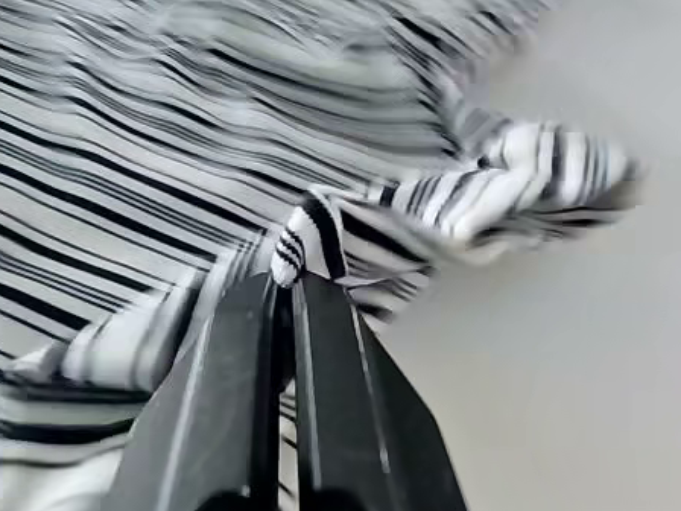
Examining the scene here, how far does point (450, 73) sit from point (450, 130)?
0.117 ft

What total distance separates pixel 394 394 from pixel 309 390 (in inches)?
0.47

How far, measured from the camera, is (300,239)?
103 millimetres

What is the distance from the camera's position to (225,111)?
0.591 feet

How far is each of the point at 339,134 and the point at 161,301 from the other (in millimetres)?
98

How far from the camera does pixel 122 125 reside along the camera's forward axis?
0.562 ft

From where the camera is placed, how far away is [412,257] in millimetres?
122

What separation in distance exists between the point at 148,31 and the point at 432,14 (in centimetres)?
13.6

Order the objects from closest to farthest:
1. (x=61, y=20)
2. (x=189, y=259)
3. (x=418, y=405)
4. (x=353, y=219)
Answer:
1. (x=418, y=405)
2. (x=353, y=219)
3. (x=189, y=259)
4. (x=61, y=20)

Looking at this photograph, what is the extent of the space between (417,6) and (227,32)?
97 mm

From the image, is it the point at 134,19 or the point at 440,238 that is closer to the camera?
the point at 440,238

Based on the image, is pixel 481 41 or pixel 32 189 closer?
pixel 32 189

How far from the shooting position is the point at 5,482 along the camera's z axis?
0.10m

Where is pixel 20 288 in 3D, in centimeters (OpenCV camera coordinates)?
(-9.7, 1.0, 13.1)

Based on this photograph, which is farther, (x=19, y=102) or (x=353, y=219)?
(x=19, y=102)

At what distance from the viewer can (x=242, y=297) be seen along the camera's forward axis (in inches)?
3.23

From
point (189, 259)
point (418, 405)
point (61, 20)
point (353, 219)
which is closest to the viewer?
point (418, 405)

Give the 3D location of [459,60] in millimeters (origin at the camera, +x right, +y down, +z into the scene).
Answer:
(52, -87, 213)

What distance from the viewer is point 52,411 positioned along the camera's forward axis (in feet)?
0.34

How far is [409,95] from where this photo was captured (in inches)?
7.62

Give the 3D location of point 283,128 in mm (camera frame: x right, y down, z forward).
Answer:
(-22, -50, 179)

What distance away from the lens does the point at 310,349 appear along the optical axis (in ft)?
0.23

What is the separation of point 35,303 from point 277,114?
0.360 feet
